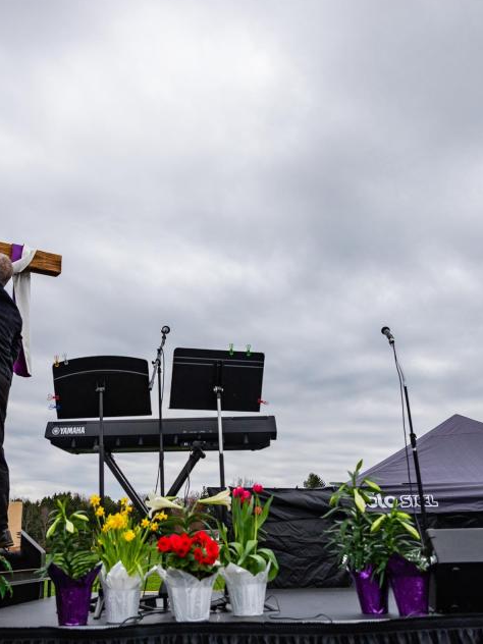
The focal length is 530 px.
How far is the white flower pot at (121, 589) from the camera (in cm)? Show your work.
Edges: (120, 562), (120, 624)
Physical span ≈ 25.9 cm
Span in the image = 624 - 562 = 62 px
Distance = focal length · physical span / span in the image = 530 · 25.9 / 62 = 221.4 cm
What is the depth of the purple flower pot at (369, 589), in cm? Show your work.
Edges: (366, 568), (378, 616)
Physical span ≈ 22.0 cm
Span in the image = √((378 - 366)² + (616 - 568)²) = 49 px
Distance = focal length · physical span / span in the image = 530 · 22.0 / 49 = 238.0 cm
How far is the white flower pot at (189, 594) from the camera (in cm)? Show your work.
Edges: (157, 573), (216, 573)
Physical span ≈ 23.4 cm
Span in the image = 216 - 157 = 59 px
Distance = focal length · physical span / span in the image = 530 · 23.4 / 59 = 210.2 cm
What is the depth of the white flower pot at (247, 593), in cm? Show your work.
Edges: (237, 565), (237, 617)
Physical span ≈ 21.6 cm
Span in the image = 617 - 565 = 52 px
Distance = focal length · physical span / span in the image = 530 · 21.6 / 52 = 220.2 cm
